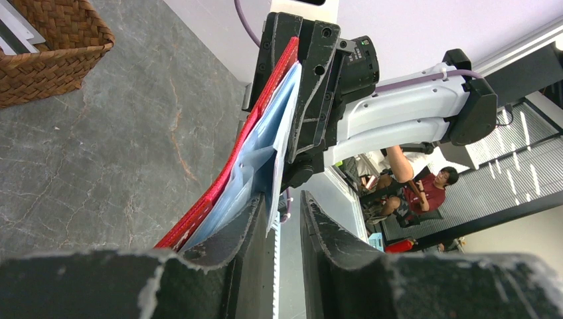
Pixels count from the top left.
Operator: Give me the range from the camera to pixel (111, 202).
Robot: approximately 289 millimetres
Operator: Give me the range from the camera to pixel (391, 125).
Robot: approximately 427 millimetres
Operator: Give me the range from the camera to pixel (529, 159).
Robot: approximately 3725 millimetres
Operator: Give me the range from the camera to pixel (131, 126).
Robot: approximately 352 millimetres
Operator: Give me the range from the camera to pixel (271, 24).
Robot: approximately 234 millimetres
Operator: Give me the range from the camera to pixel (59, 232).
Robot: approximately 240 millimetres
